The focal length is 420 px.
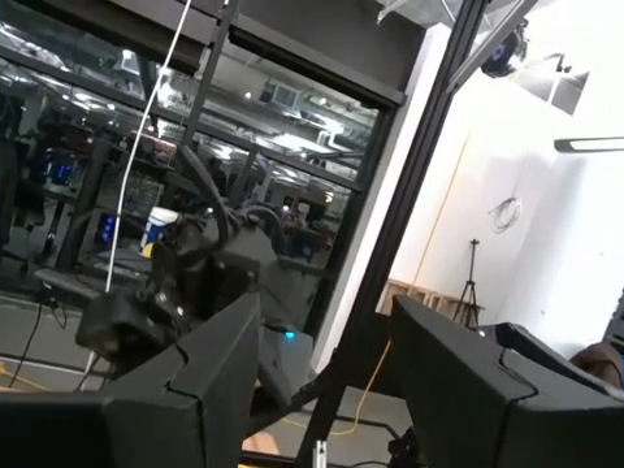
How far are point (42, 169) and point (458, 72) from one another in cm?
334.4

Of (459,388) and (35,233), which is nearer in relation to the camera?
(459,388)

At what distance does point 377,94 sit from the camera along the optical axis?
3.722 metres

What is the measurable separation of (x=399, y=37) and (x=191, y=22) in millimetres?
1741

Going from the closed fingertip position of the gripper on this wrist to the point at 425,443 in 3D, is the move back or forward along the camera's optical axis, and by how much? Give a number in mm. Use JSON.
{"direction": "back", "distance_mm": 24}

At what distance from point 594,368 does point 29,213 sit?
13.773 feet

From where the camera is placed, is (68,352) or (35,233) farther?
(35,233)

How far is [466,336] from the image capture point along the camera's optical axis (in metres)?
0.082

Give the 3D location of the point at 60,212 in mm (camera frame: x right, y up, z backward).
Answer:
(-2017, 172, -3231)

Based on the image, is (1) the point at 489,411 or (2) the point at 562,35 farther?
(2) the point at 562,35

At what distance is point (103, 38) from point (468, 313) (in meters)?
3.749

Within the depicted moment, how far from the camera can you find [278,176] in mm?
3782

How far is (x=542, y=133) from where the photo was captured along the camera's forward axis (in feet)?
11.580

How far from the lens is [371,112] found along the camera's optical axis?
12.865ft

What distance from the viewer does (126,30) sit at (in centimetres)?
297.4

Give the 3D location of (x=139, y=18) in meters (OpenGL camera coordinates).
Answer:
(-1.258, 1.569, -2.986)

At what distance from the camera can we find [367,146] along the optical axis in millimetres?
3988

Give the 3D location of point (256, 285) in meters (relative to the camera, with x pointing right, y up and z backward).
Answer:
(-0.046, -0.043, -0.347)

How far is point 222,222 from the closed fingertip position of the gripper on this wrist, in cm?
24.1

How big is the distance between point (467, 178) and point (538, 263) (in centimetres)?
85.0

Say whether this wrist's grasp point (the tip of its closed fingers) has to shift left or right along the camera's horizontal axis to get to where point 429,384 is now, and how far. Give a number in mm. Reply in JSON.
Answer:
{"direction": "right", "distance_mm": 20}

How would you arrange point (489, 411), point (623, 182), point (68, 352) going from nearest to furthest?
point (489, 411), point (68, 352), point (623, 182)

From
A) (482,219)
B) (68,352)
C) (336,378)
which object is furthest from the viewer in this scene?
(482,219)

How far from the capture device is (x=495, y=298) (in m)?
3.828

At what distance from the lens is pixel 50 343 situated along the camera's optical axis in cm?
257.6

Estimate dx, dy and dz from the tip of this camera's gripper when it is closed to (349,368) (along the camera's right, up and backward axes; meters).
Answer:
(0.066, -0.236, -0.693)

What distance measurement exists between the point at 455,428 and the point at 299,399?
2.570 ft
